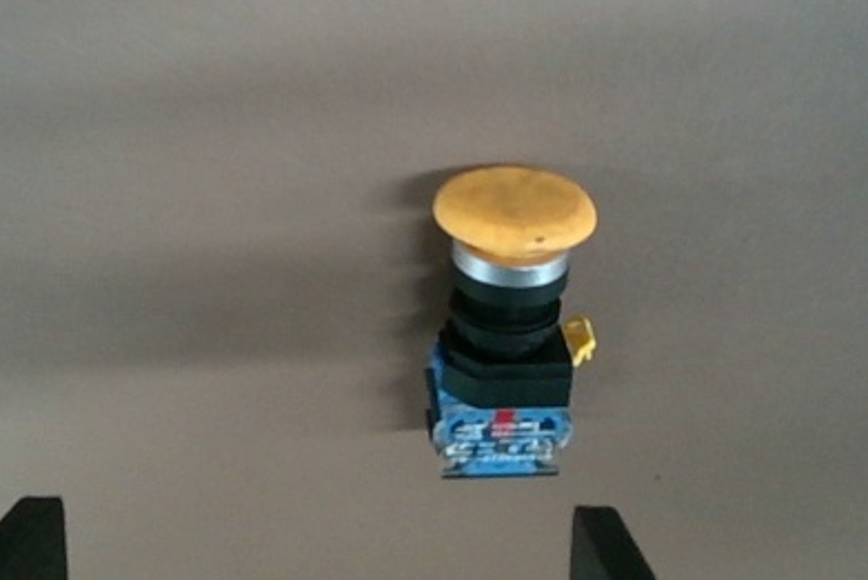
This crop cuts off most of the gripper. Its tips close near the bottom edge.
(1) Give me the in-plane correction for aiming the gripper at the button at pixel (511, 332).
(a) right by 4.4 cm; up by 3.3 cm
(b) left by 4.4 cm; up by 3.3 cm
(c) right by 4.4 cm; down by 3.3 cm
(d) left by 4.4 cm; down by 3.3 cm
Solution: a
(2) Along the gripper's forward direction, how far do the fingertips have left to the button at pixel (511, 332)?
(a) 3.1 cm
(b) 7.1 cm
(c) 4.7 cm
(d) 10.8 cm
Solution: c
